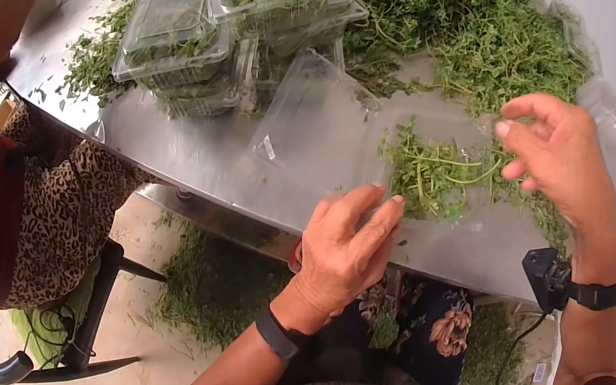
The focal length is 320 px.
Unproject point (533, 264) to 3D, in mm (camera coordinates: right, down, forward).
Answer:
(188, 65, 214)

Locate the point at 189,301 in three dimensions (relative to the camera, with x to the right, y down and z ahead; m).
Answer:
(-0.378, 0.329, 0.890)

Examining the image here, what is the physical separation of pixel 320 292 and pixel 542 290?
205mm

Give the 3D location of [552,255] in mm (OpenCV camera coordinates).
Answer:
(204, 58, 207)

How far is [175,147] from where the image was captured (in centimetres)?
32.5

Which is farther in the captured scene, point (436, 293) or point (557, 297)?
point (436, 293)

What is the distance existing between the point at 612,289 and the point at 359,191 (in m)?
0.233

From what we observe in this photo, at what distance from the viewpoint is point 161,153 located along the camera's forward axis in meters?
0.320

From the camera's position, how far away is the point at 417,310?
0.475 meters

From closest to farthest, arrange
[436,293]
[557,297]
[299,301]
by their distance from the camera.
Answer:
[557,297] → [299,301] → [436,293]

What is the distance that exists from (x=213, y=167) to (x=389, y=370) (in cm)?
36.2

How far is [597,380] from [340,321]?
343 mm

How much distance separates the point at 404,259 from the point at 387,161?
10.0 centimetres

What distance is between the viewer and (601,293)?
157 millimetres

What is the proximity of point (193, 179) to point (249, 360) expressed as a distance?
0.188 meters

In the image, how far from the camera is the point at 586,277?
0.548 feet

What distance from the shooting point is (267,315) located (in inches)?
11.97

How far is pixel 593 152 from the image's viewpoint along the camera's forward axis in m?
0.148

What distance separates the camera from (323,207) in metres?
0.285

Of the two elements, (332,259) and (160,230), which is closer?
(332,259)

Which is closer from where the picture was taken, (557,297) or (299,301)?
(557,297)

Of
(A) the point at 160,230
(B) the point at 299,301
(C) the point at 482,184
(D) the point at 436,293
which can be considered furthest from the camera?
(A) the point at 160,230

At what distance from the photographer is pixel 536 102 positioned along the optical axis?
189mm
